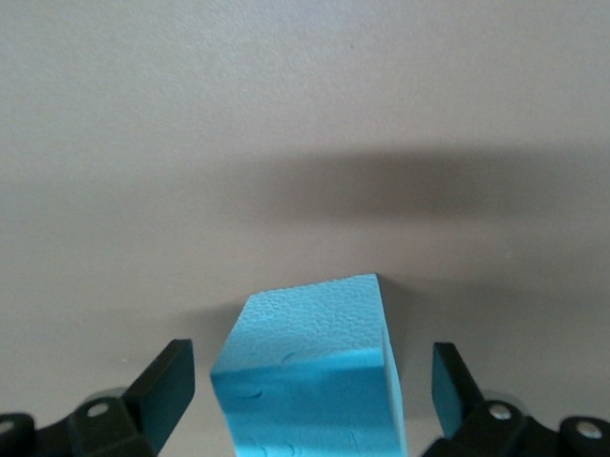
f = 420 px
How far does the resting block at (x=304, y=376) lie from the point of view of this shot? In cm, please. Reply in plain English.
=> 13.9 cm, roughly.
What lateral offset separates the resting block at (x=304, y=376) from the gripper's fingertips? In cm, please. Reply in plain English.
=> 0.3 cm to the left to line up with the resting block at (x=304, y=376).
